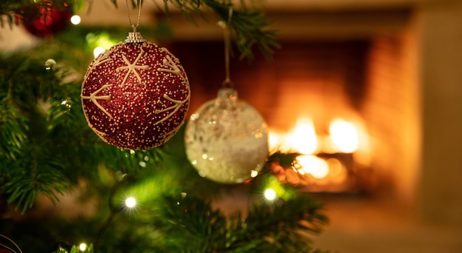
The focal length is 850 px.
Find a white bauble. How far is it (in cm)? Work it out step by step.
Position in the image: (226, 139)
Endpoints: (219, 89), (233, 183)
Span in the image = sqrt((233 - 219)^2 + (183 - 89)^2) = 95 px
Real span ≈ 9.0 cm
Depth = focal length * real span / span in the image = 850 * 9.0 / 95 = 80.5 cm
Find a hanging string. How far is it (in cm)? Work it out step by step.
Position in the image: (227, 49)
Endpoints: (226, 86), (229, 7)
Span in the image = sqrt((229 - 226)^2 + (86 - 7)^2) = 79 px
Real span ≈ 7.8 cm
Depth = focal length * real span / span in the image = 850 * 7.8 / 79 = 83.9 cm
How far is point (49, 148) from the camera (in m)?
0.77
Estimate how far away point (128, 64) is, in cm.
66.8
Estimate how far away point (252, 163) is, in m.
0.80
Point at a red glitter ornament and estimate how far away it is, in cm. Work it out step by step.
Position in the image: (136, 95)
Endpoints: (128, 148), (139, 34)
Span in the image = sqrt((139 - 128)^2 + (148 - 34)^2) = 115 px
Real span ≈ 9.1 cm
Depth = focal length * real span / span in the image = 850 * 9.1 / 115 = 67.3 cm
